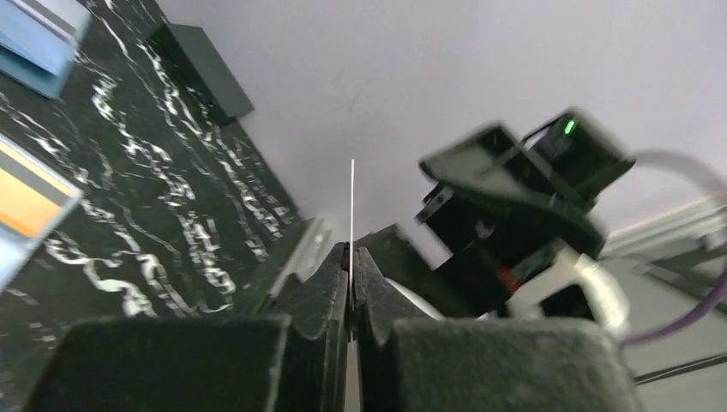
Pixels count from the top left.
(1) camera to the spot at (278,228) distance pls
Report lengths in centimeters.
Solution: Somewhere near 60.8cm.
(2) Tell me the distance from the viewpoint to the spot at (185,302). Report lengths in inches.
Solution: Around 15.3in.
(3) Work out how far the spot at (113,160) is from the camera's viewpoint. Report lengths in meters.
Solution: The camera is 0.387m from the spot at (113,160).
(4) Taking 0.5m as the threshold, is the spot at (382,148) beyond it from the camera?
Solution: yes
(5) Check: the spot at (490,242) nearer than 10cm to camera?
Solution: no
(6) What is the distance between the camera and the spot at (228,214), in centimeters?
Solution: That's 51.2cm.
